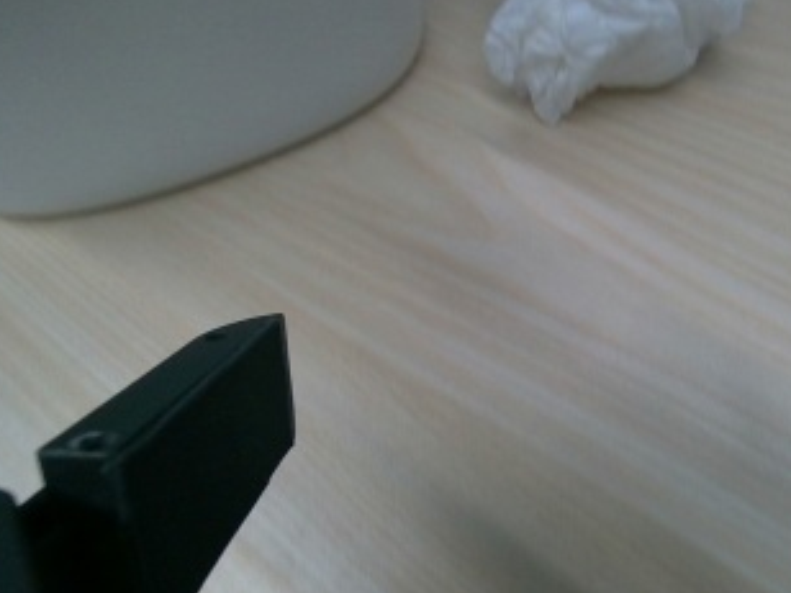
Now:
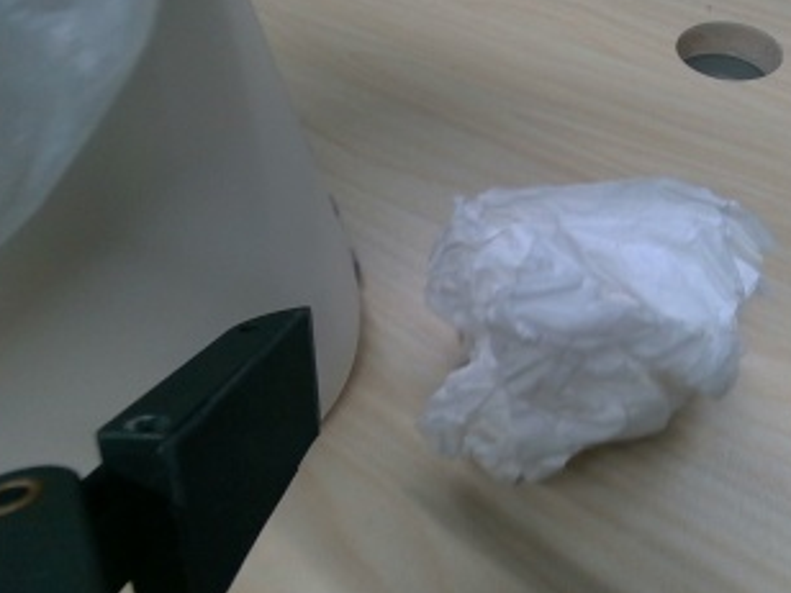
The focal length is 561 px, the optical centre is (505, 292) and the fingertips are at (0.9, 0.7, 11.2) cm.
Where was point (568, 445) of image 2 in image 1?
[608, 36]
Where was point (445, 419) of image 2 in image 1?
[510, 24]
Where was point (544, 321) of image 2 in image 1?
out of view
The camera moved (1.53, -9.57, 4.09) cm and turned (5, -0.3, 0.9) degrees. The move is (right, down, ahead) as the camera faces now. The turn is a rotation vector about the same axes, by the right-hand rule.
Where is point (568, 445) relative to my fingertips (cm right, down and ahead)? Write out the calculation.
In image 1: (608, 36)
Lens distortion: small
With the camera's turn undone = (608, 36) rotated by (-5, 0.3, -0.9) degrees = (604, 91)
Disparity in y = 91 - 445 = -354 px
Pixels from centre = 91 - 292 = -201 px
Depth = (focal length * move down - pixels from centre * move ahead) / disparity = (561 * (-9.57) - (-201) * 4.09) / (-354) = (-5368.77 - (-822.09)) / (-354) = -4546.68 / (-354) = 12.8 cm
Right of the camera = (x - centre x) * depth / focal length = (568 - 505) * 12.8 / 561 = 1.4 cm
Down from the camera = (y - centre y) * depth / focal length = (445 - 292) * 12.8 / 561 = 3.5 cm
Offset = (right, down, depth) - fingertips = (1.4, 3.5, 12.8) - (0.9, 0.7, 11.2) = (0.5, 2.8, 1.6) cm
Between the fingers? no
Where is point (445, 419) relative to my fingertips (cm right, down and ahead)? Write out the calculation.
In image 1: (510, 24)
Lens distortion: small
With the camera's turn undone = (510, 24) rotated by (-5, 0.3, -0.9) degrees = (509, 82)
Disparity in y = 82 - 419 = -337 px
Pixels from centre = 82 - 292 = -210 px
Depth = (focal length * move down - pixels from centre * move ahead) / disparity = (561 * (-9.57) - (-210) * 4.09) / (-337) = (-5368.77 - (-858.9)) / (-337) = -4509.87 / (-337) = 13.4 cm
Right of the camera = (x - centre x) * depth / focal length = (445 - 505) * 13.4 / 561 = -1.4 cm
Down from the camera = (y - centre y) * depth / focal length = (419 - 292) * 13.4 / 561 = 3.0 cm
Offset = (right, down, depth) - fingertips = (-1.4, 3.0, 13.4) - (0.9, 0.7, 11.2) = (-2.3, 2.3, 2.2) cm
Between the fingers? no
